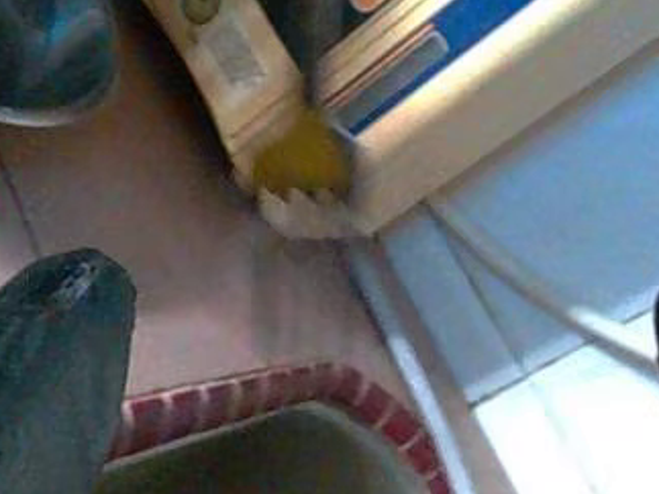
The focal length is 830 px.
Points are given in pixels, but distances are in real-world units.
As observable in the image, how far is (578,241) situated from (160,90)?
230 mm

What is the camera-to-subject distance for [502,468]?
17.27 inches

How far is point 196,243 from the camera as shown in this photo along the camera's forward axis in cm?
31.4

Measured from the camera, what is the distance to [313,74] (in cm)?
31.4

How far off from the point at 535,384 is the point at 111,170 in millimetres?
258

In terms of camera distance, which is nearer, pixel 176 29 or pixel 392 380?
pixel 176 29

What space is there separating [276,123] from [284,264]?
0.069m

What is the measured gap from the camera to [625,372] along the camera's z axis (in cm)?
42.0

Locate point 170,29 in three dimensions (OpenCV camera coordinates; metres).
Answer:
(-0.067, -0.092, 0.340)

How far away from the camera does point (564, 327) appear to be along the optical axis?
433 mm

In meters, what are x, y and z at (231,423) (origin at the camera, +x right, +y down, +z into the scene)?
(-0.035, 0.062, 0.286)

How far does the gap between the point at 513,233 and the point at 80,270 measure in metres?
0.379

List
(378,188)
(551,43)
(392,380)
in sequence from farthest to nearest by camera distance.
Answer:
1. (392,380)
2. (378,188)
3. (551,43)

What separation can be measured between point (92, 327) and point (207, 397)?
18.9cm

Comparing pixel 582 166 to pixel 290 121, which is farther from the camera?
pixel 582 166

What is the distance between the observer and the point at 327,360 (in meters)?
0.350

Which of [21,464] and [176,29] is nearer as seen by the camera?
[21,464]

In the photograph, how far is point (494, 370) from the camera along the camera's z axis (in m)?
0.446

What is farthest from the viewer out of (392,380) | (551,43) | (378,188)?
(392,380)

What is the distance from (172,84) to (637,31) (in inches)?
7.73

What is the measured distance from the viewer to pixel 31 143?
26.6cm

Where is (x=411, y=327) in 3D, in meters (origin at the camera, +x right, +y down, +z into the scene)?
(0.044, 0.043, 0.443)

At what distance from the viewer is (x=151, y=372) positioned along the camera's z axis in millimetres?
253
